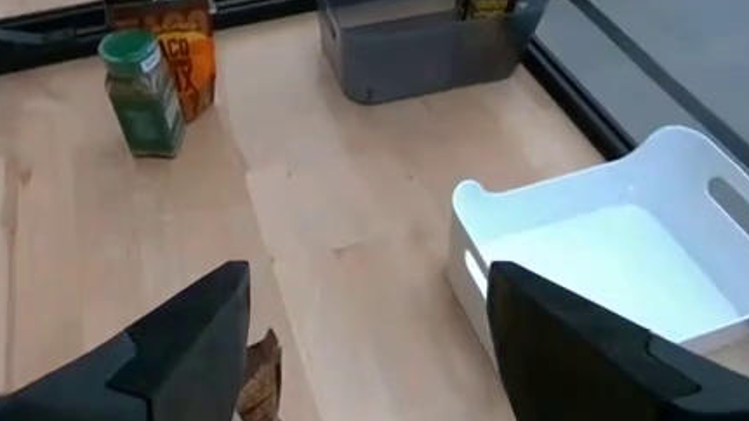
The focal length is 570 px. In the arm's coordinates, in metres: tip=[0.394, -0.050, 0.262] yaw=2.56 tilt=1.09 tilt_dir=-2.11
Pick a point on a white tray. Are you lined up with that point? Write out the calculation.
White tray: at (701, 267)
Where the gripper would land if lowered vertically: below the picture
Gap right in the picture ≈ 0.249 m
Gap up in the picture ≈ 0.169 m
Picture right, in the arm's axes = (cos(yaw), sin(yaw)) = (cos(2.56), sin(2.56)) = (-0.836, 0.549)
Picture up, in the arm's axes = (-sin(yaw), cos(yaw)) = (-0.549, -0.836)
Move = gap right * picture right + gap up * picture up = 0.249 * (-0.836, 0.549) + 0.169 * (-0.549, -0.836) = (-0.301, -0.005) m
Goal = tip + move = (0.394, -0.050) + (-0.301, -0.005) = (0.093, -0.055) m
Distance to move = sqrt((-0.301)^2 + (-0.005)^2) = 0.301 m
Lined up (within 0.02 m)? 0.301 >= 0.02, so no
